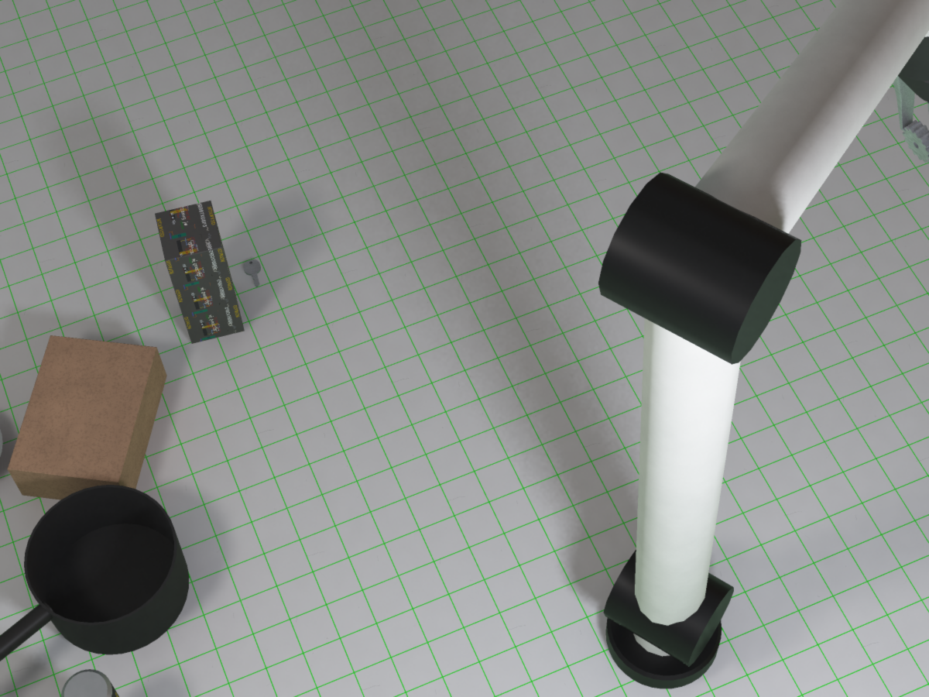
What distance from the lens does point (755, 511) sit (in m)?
1.965

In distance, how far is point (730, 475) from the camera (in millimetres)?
1991

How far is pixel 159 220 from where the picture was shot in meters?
1.981

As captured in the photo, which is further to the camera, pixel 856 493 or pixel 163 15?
pixel 163 15

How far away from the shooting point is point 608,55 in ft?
7.663

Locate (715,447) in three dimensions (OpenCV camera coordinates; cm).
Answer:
(20.5, 8.0, 136.4)

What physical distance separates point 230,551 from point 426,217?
527 mm

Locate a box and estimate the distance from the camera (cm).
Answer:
[87,417], 197.8 cm

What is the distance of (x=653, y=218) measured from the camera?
112.7 centimetres

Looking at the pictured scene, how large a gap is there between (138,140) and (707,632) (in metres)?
1.043

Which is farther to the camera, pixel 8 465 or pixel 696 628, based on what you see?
pixel 8 465

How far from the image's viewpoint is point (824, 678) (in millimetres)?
1857

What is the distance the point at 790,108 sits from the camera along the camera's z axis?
124.2 centimetres

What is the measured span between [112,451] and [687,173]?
83.6 centimetres

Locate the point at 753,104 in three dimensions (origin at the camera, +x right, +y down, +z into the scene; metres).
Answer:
(0.394, -0.332, 2.282)

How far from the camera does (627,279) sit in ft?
3.736

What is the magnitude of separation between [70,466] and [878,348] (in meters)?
0.989

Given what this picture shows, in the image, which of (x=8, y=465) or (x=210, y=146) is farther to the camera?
(x=210, y=146)
